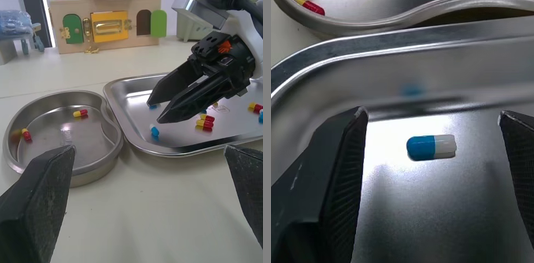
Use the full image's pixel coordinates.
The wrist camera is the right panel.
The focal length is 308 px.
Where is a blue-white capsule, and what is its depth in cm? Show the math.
Pixel: (432, 147)
Endpoints: (406, 149), (456, 146)
Size in the image = √((456 − 406)² + (149 − 146)²) = 50 px
Real size ≈ 2.1 cm
Distance from the camera = focal length × real size / size in the image = 308 × 2.1 / 50 = 12.9 cm
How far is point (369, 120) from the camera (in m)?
0.136
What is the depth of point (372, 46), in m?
0.121
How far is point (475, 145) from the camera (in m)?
0.129
